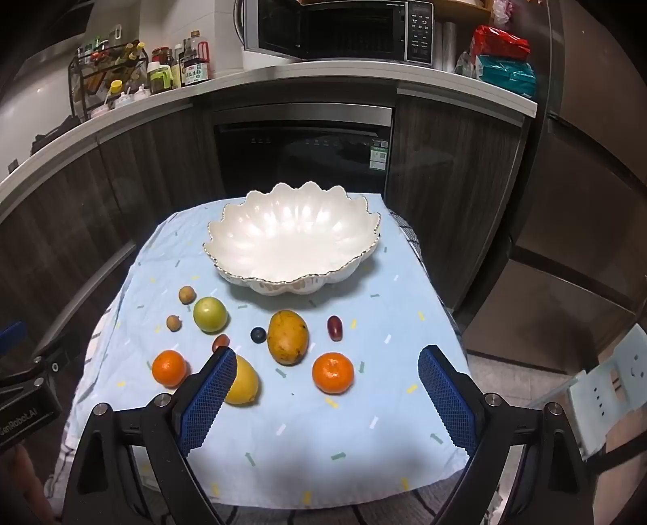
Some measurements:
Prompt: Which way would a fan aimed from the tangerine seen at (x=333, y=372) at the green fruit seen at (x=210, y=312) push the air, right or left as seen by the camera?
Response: Left.

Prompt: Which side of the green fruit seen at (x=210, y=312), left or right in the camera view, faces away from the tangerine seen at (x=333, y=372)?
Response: Left.

